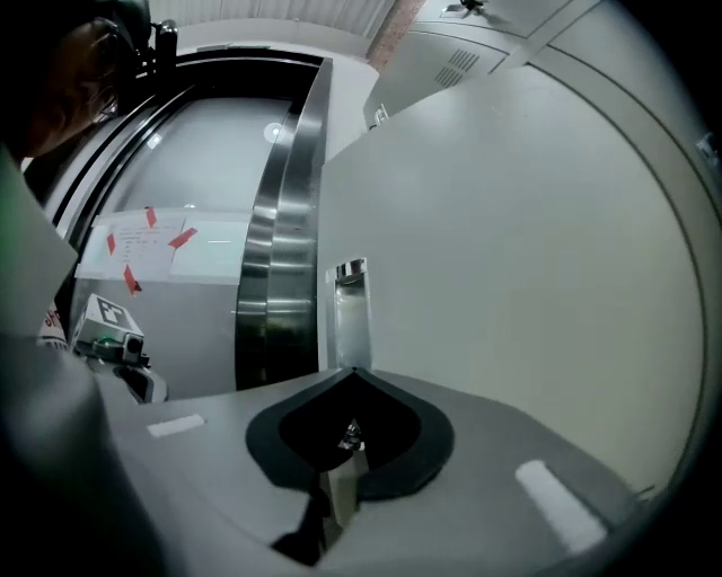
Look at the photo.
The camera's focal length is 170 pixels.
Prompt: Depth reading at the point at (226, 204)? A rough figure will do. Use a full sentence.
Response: The point at (226, 204) has a depth from the camera of 42 centimeters.

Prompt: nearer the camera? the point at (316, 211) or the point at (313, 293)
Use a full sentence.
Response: When the point at (316, 211) and the point at (313, 293) are compared by distance to the camera, the closer is the point at (313, 293).

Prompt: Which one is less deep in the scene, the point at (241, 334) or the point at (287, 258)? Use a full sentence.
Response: The point at (241, 334) and the point at (287, 258) differ in depth, and the closer of them is the point at (287, 258).

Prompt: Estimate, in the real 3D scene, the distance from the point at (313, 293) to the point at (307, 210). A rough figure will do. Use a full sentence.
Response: The distance of the point at (313, 293) from the point at (307, 210) is about 14 centimeters.

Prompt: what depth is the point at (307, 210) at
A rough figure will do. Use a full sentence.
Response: In camera coordinates, the point at (307, 210) has a depth of 26 centimeters.

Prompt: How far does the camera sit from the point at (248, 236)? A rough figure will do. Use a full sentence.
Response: The point at (248, 236) lies at roughly 42 centimeters from the camera.

